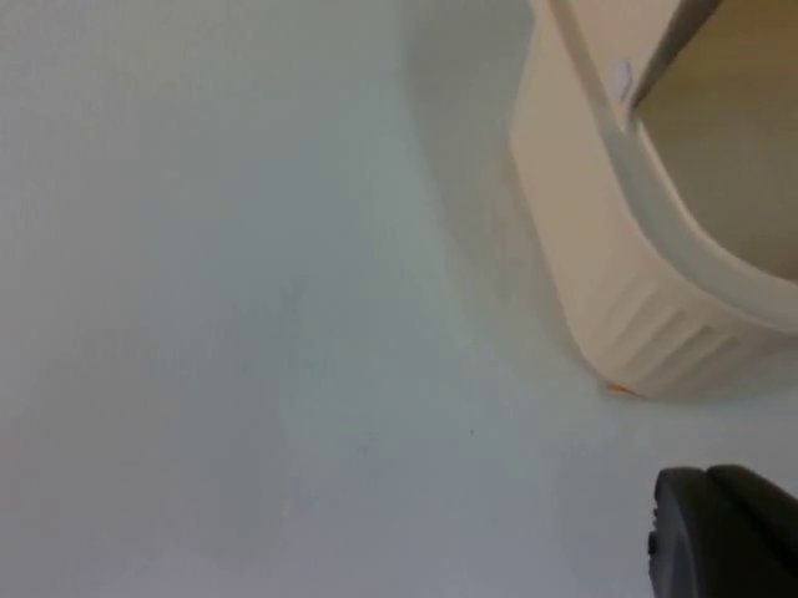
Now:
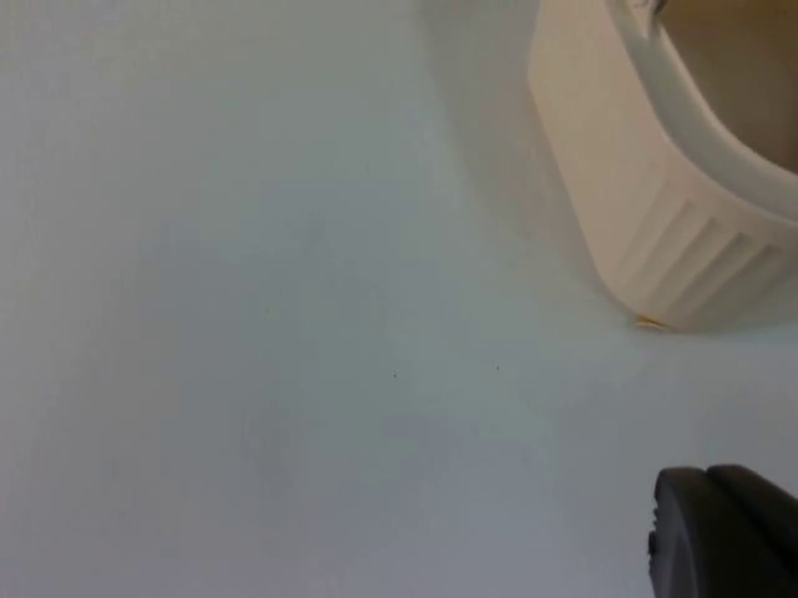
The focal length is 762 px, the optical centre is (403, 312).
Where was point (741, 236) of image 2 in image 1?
[708, 326]
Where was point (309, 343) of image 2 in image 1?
[290, 402]
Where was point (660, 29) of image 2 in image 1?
[638, 124]
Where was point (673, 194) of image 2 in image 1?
[645, 282]
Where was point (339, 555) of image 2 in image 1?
out of view
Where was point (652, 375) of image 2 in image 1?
[623, 443]
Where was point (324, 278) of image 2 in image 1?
[307, 336]
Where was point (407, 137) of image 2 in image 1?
[392, 198]
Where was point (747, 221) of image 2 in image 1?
[714, 314]
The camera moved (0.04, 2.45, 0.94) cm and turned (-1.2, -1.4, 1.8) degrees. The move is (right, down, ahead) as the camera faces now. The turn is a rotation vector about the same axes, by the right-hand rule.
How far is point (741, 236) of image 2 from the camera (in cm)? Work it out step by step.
Same point in image 1: (708, 326)
Lens distortion: small
Without the rotation = (708, 326) rotated by (1.2, 1.4, -1.8) degrees = (730, 300)
Parallax in y = 300 - 236 = 64 px
Pixels from centre = 300 - 312 = -12 px
Depth = (focal length · move down - pixels from centre · move ahead) / parallax = (762 · 2.45 - (-12) · 0.94) / 64 = (1866.9 - (-11.28)) / 64 = 1878.18 / 64 = 29.3 cm
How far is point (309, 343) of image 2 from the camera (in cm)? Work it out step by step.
Same point in image 1: (290, 402)
Lens distortion: small
Without the rotation = (290, 402) rotated by (1.2, 1.4, -1.8) degrees = (312, 389)
Parallax in y = 389 - 343 = 46 px
Pixels from centre = 389 - 312 = 77 px
Depth = (focal length · move down - pixels from centre · move ahead) / parallax = (762 · 2.45 - 77 · 0.94) / 46 = (1866.9 - 72.38) / 46 = 1794.52 / 46 = 39.0 cm
